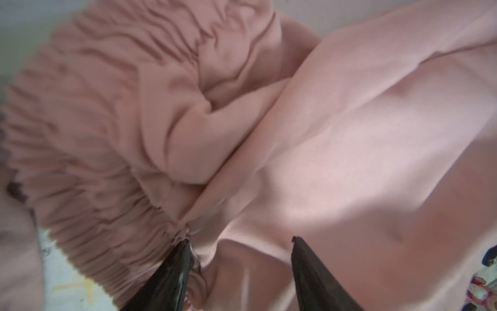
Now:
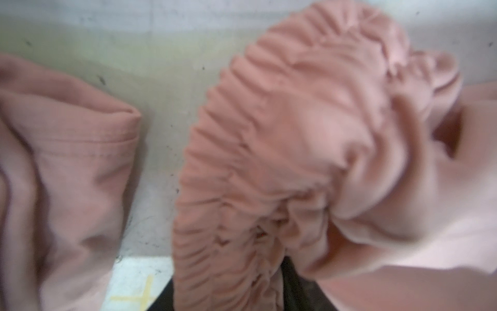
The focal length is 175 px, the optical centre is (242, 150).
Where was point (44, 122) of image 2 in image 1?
out of view
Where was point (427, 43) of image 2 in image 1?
out of view
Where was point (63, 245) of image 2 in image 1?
out of view
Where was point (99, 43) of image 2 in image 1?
out of view
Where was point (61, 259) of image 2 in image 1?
out of view
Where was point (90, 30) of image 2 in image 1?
out of view
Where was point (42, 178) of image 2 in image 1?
out of view
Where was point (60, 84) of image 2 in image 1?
out of view
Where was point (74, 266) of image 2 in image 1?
out of view
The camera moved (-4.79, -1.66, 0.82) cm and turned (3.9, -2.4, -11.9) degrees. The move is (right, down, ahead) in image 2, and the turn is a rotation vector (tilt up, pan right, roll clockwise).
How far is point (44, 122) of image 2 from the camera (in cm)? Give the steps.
In image 1: out of view, so can't triangulate
Depth ≈ 5.1 cm
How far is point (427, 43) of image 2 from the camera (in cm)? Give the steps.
In image 1: out of view, so can't triangulate
Depth ≈ 9.2 cm
